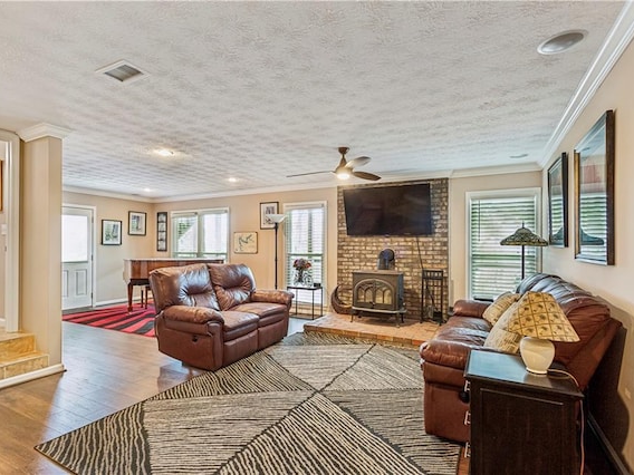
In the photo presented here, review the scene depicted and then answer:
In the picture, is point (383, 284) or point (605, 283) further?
point (383, 284)

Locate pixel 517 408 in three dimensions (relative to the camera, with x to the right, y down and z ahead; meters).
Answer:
(0.96, 0.82, 1.77)

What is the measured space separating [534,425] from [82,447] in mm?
2602

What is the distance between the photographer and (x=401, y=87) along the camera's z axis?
2.69 metres

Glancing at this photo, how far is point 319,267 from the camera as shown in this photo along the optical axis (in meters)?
6.67

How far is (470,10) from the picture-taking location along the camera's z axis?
180 cm

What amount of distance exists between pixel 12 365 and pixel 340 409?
3.06 meters

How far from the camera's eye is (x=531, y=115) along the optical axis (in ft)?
10.9

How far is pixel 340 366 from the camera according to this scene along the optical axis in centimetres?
384

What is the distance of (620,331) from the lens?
7.14 feet

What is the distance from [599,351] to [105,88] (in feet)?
11.8

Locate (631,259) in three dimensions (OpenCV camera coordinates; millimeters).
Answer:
(1668, 116, 1997)

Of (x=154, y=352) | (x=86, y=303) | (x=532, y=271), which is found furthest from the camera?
(x=86, y=303)

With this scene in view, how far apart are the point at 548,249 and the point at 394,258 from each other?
6.96 feet

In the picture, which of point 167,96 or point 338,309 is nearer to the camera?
point 167,96

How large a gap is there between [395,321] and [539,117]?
3.24 metres

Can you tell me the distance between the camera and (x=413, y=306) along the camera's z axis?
588cm

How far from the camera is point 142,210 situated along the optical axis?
830 centimetres

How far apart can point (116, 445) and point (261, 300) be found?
2.69 meters

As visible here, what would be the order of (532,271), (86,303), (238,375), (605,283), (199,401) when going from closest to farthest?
(605,283) → (199,401) → (238,375) → (532,271) → (86,303)

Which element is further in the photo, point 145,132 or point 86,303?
point 86,303

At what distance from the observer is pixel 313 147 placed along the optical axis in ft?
14.2

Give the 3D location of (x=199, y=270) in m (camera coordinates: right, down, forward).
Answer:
(-1.48, 0.41, 4.45)
